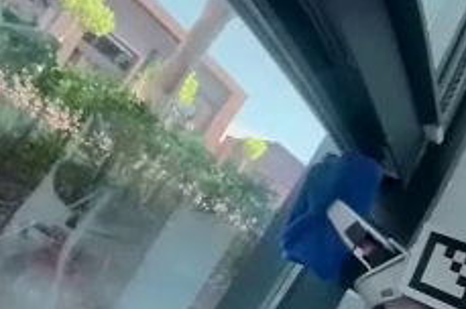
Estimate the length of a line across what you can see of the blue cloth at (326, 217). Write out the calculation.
Real size ≈ 14.4 cm
Opposite edges: (304, 265), (356, 153)
Apparent size = √((356 − 304)² + (265 − 153)²) = 123 px
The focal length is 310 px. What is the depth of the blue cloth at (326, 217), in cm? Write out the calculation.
Distance from the camera = focal length × real size / apparent size = 310 × 14.4 / 123 = 36.3 cm
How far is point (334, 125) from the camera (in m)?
0.376
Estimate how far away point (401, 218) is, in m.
0.417
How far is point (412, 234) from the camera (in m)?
0.406
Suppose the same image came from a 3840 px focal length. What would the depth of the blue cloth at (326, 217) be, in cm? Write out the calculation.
Distance from the camera = focal length × real size / apparent size = 3840 × 14.4 / 123 = 449.6 cm
